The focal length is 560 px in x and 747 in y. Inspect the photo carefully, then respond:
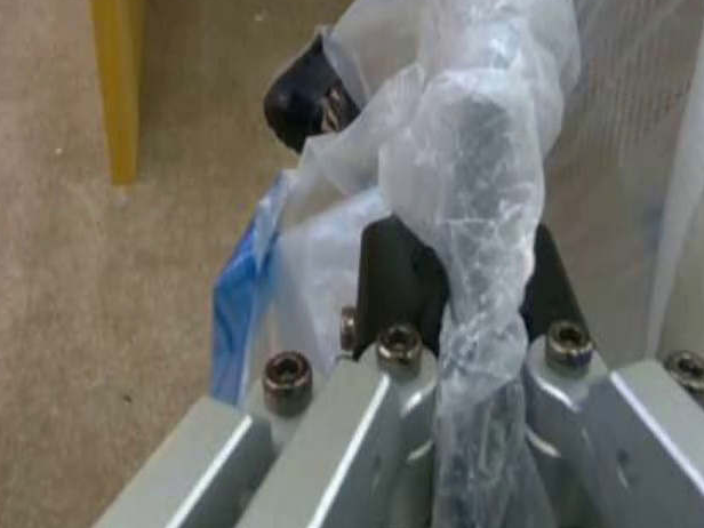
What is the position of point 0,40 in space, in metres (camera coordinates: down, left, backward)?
(-0.219, 0.454, -0.749)

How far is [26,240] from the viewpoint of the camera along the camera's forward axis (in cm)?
57.3

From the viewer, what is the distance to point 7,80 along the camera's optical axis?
703 millimetres

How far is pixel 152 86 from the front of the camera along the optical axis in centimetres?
73.7

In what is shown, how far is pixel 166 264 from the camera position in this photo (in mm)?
576

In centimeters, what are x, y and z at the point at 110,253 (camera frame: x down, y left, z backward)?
(-0.9, 23.8, -57.5)

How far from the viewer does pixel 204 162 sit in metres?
0.667

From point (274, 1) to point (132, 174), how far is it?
388 mm

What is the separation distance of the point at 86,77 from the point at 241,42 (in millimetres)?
210

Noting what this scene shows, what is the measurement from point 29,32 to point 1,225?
11.32 inches

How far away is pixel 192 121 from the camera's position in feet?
2.325

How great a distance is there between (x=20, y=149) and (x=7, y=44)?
0.173 metres

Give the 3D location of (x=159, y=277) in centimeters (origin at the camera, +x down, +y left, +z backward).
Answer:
(0.8, 18.7, -56.7)

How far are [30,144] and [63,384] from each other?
0.263 metres

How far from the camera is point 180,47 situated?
79.7cm

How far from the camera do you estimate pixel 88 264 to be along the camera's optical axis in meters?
0.565

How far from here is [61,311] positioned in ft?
1.744
